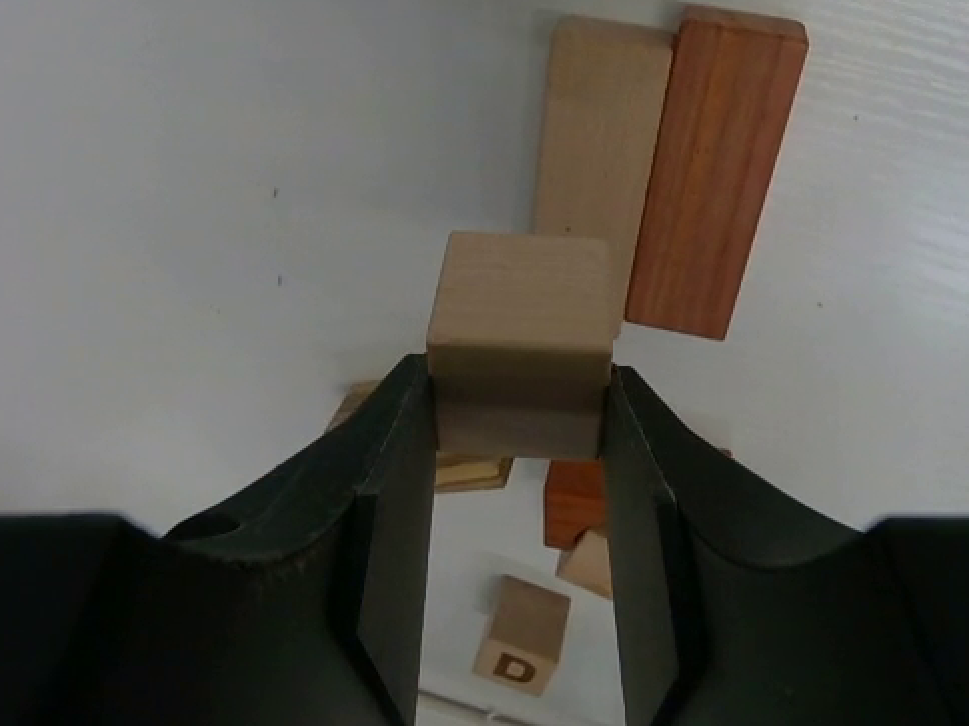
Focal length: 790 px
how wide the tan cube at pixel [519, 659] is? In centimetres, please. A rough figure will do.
3 cm
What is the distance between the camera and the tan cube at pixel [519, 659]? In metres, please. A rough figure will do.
0.31 m
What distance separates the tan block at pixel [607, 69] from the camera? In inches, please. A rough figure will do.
8 in
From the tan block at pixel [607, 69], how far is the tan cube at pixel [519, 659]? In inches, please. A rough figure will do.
9 in
